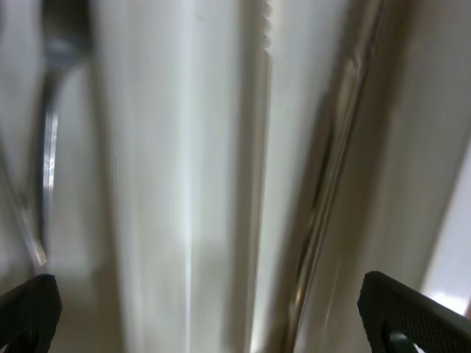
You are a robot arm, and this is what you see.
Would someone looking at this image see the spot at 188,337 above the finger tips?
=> no
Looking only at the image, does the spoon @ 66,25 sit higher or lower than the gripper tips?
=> higher
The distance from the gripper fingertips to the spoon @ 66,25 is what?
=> approximately 11.4 cm
